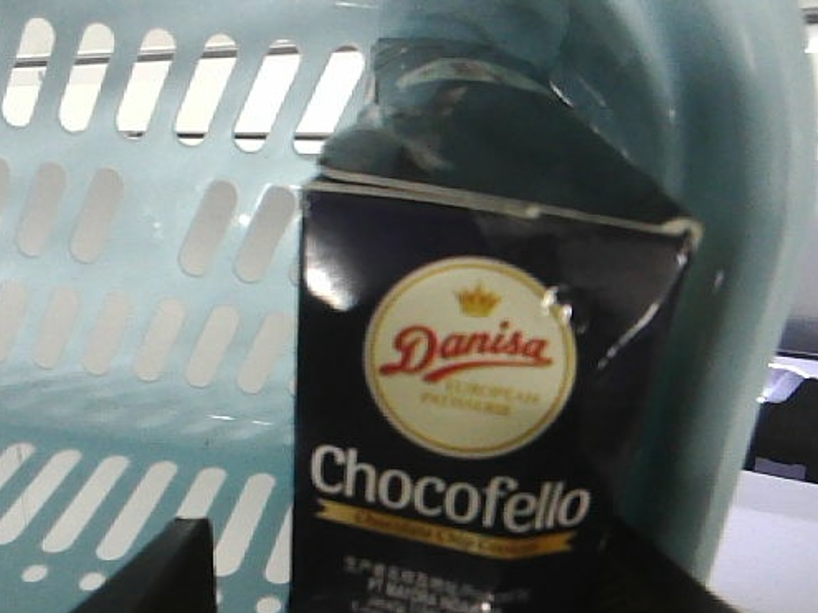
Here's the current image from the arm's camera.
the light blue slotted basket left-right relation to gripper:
left
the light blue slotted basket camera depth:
11.0 inches
